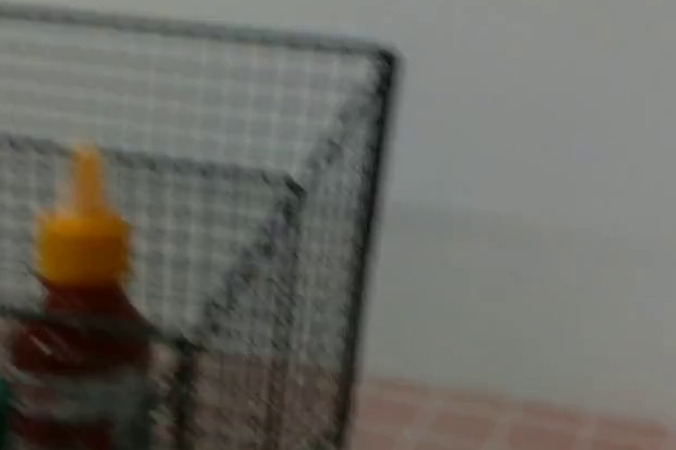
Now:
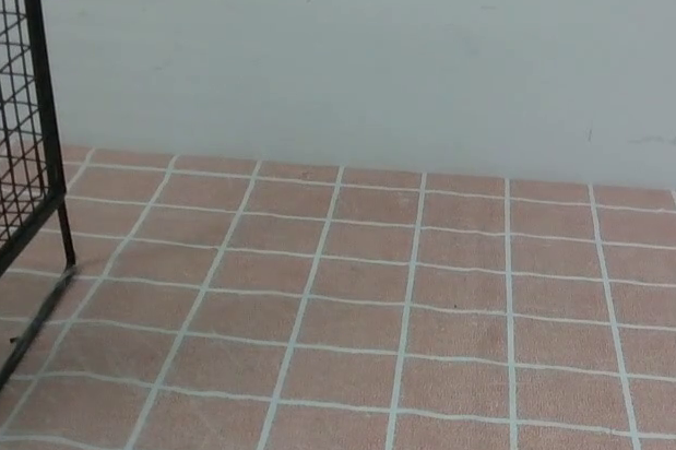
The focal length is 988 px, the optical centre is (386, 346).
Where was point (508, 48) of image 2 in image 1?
out of view
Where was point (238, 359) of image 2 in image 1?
out of view
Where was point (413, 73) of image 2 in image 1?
[673, 341]
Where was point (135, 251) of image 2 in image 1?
out of view
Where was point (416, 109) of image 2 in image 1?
[672, 374]
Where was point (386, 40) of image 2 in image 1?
[650, 309]
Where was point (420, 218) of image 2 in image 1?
out of view
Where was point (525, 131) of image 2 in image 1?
out of view
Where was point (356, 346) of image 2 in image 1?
out of view
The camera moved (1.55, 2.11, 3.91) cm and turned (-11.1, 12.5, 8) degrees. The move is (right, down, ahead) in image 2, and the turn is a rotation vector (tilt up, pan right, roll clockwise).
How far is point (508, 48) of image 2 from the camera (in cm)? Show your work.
Match in image 1: out of view, so can't triangulate
Estimated depth: about 55.4 cm
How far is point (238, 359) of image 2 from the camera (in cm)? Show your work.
Match in image 1: out of view, so can't triangulate
Estimated depth: about 43.7 cm
